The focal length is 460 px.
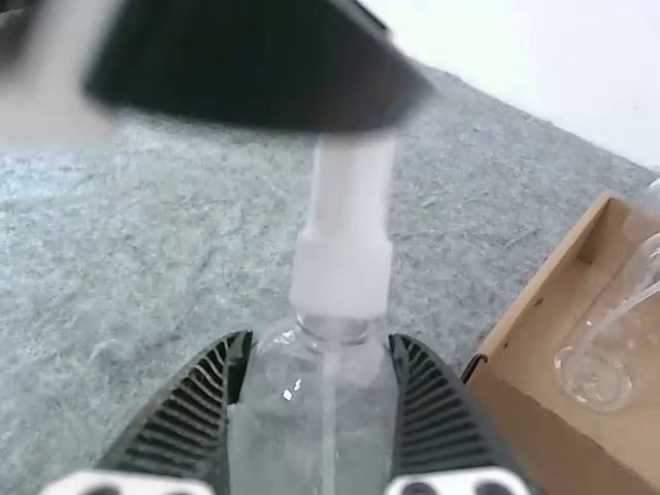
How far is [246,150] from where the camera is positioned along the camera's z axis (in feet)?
1.044

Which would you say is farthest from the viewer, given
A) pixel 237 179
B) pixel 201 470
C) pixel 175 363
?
pixel 237 179

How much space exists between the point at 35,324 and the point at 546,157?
1.122ft

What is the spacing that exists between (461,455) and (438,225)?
0.216 m

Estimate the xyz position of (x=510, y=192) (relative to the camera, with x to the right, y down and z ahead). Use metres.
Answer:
(0.116, -0.038, 0.315)

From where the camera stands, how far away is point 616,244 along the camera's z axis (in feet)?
0.916

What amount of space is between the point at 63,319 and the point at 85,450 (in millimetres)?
68

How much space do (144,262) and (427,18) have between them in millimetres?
368

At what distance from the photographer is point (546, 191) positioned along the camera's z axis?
322mm

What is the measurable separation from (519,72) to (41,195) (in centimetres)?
40.1

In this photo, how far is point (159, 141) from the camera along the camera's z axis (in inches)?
12.46

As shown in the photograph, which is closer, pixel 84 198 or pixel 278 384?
pixel 278 384

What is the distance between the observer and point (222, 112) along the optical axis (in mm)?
62

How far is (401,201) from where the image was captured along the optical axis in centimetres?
30.1

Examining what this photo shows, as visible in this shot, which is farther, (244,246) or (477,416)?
(244,246)

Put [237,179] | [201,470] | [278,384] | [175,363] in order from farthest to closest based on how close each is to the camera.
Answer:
[237,179] > [175,363] > [278,384] > [201,470]

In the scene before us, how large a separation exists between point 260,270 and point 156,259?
0.186 ft

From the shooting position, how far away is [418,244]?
278 mm

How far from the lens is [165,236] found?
0.868 feet

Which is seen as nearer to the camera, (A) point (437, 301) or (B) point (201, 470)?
(B) point (201, 470)

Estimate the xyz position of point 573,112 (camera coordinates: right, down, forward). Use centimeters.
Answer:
(21.1, -12.2, 42.0)

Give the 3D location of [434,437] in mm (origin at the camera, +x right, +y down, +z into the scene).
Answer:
(18, 36, 88)

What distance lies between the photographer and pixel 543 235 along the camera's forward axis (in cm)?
29.4
